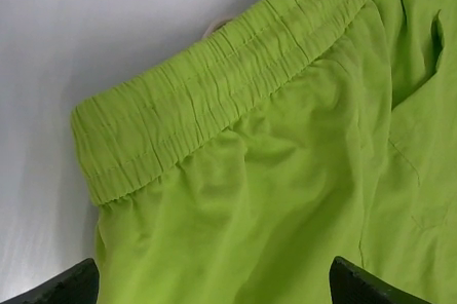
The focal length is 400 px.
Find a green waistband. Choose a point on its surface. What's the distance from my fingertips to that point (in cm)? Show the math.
Where the fingertips would meet: pixel (213, 258), depth ≈ 14.9 cm
Green waistband: pixel (137, 127), depth ≈ 18.4 cm
Forward = object depth - fingertip depth = 18.4 - 14.9 = 3.5 cm
Right of the fingertips ≈ -3.5 cm
Down from the fingertips ≈ -5.6 cm
Distance = sqrt(forward^2 + right^2 + down^2) = sqrt(3.5^2 + (-3.5)^2 + (-5.6)^2) = 7.5 cm
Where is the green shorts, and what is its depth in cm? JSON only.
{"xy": [351, 121], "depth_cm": 23.9}
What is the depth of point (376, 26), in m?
0.277
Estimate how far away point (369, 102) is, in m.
0.273
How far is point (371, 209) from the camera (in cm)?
31.5
